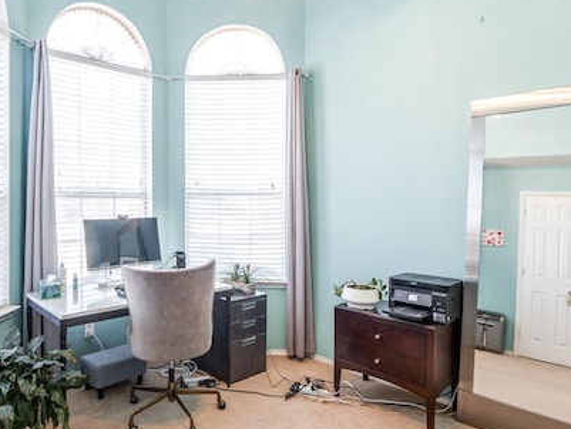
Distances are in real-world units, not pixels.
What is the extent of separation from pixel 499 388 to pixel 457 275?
692 mm

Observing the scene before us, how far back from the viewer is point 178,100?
357 cm

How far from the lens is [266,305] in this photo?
3.47m

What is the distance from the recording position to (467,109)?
2.85m

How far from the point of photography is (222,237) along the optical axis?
145 inches

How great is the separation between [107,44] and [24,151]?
124 centimetres

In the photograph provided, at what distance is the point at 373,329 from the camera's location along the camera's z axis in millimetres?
2741

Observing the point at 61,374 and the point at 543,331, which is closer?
the point at 61,374

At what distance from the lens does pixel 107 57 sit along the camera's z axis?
325 cm

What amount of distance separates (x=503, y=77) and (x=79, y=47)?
9.94ft

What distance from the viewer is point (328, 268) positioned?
11.6 feet

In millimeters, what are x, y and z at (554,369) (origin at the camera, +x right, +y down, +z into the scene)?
(1459, 861, 2506)

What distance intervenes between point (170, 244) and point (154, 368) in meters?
1.06

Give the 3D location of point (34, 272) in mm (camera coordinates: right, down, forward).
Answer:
(-1726, 402, 2559)

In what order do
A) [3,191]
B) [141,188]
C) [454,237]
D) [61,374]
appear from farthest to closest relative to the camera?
[141,188] → [454,237] → [3,191] → [61,374]

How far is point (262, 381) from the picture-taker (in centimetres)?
310

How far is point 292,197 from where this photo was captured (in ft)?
11.4

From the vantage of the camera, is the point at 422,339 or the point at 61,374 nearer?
the point at 61,374

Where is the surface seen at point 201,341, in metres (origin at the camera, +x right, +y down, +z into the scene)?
(-0.52, 0.77, 2.41)

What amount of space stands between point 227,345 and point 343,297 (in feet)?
3.06

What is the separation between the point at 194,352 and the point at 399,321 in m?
1.28

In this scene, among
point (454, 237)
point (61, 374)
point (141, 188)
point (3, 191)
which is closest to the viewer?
point (61, 374)

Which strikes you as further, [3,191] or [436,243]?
[436,243]
